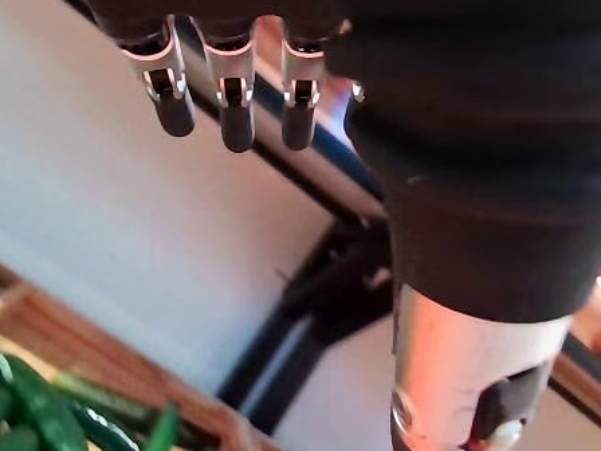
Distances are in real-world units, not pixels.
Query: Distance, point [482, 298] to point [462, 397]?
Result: Straight line: 3.1 cm.
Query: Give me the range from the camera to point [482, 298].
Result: It's about 7.7 cm away.
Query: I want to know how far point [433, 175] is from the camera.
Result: Point [433, 175] sits about 6.4 cm away.
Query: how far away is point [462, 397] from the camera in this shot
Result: Approximately 9.4 cm.
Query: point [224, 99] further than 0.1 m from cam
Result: Yes.
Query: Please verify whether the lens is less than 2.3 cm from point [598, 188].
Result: No.
